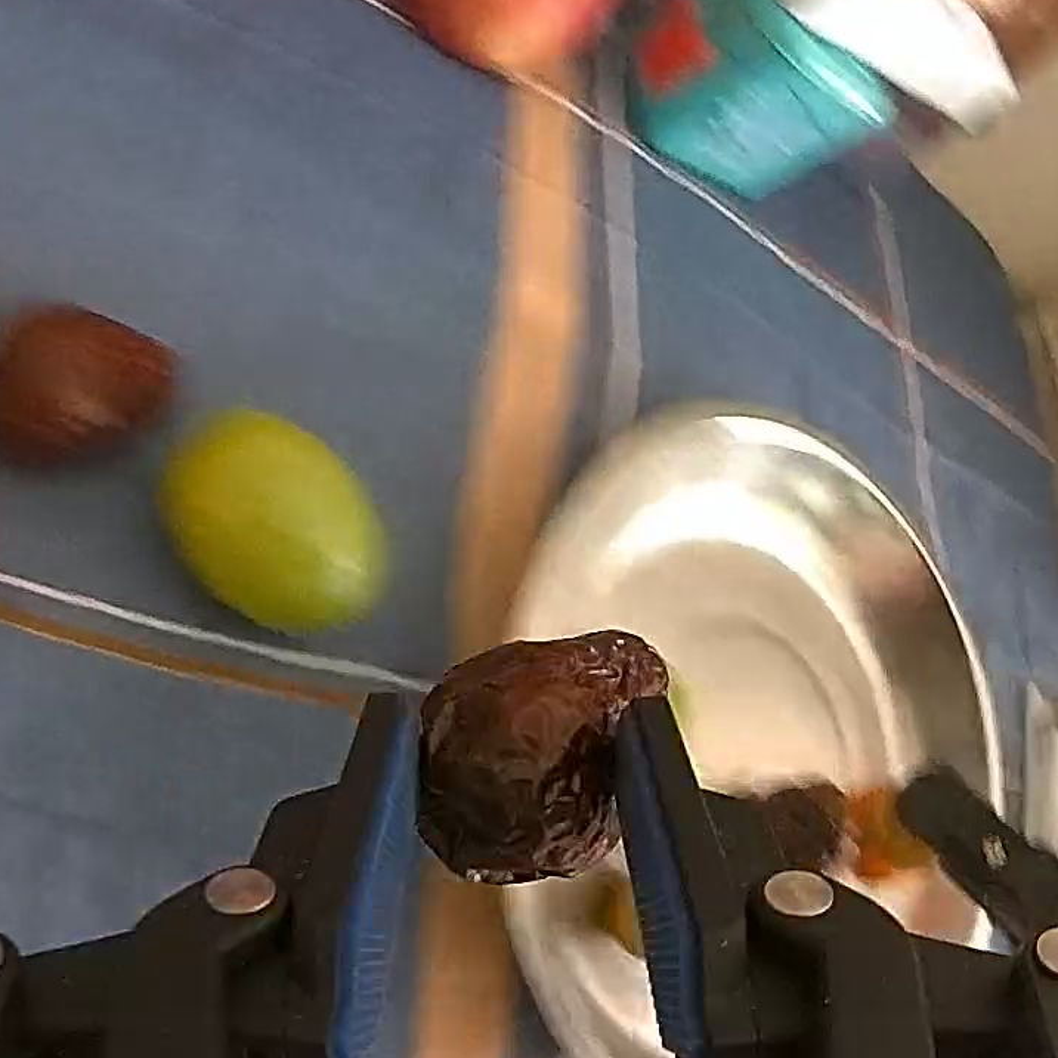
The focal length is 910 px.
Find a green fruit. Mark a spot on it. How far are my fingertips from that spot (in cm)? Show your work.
Where the fingertips would meet: at (502, 714), depth: about 13.1 cm
Green fruit: at (265, 510), depth: about 17.4 cm
Forward = object depth - fingertip depth = 17.4 - 13.1 = 4.3 cm
Right of the fingertips: about -4.7 cm
Down from the fingertips: about -2.8 cm
Total distance = sqrt(forward^2 + right^2 + down^2) = sqrt(4.3^2 + (-4.7)^2 + (-2.8)^2) = 7.0 cm
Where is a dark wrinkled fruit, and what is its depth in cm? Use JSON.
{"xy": [67, 383], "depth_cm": 16.3}
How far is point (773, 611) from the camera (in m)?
0.30
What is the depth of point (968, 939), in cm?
26.8
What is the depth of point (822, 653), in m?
0.31
